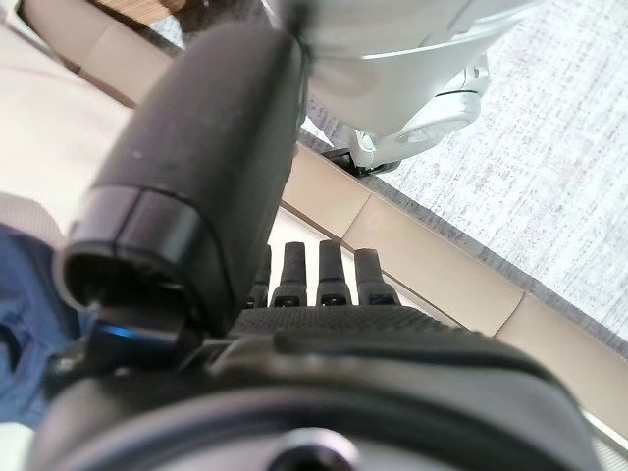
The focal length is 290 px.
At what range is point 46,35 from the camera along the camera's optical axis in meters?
0.439

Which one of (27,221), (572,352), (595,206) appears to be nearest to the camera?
(27,221)

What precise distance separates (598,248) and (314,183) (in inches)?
20.98

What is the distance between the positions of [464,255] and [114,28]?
1.962 ft

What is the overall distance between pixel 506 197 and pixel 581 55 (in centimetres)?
25.7

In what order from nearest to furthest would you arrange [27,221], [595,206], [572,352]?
[27,221]
[572,352]
[595,206]

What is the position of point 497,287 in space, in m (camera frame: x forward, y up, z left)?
(0.371, -0.067, -0.258)

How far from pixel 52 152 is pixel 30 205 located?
0.057 meters

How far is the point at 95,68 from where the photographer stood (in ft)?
1.429

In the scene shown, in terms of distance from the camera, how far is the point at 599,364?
1.190 feet

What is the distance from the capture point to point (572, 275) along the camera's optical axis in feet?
1.738

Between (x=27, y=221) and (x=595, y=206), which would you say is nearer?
(x=27, y=221)

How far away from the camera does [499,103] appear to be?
0.510 m

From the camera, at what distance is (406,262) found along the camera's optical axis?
1.216 ft

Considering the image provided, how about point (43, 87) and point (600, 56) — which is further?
point (600, 56)

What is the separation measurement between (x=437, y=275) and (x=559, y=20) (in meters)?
0.496

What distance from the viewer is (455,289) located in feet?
1.201

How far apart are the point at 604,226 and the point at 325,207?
515 mm

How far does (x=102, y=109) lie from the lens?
0.333 metres

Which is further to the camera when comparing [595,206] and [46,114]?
[595,206]

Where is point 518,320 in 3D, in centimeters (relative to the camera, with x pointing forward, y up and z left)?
(37.0, -10.8, -28.4)

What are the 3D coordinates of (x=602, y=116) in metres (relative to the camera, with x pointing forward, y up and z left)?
(0.488, 0.196, -0.524)

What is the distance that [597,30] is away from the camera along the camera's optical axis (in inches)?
18.65
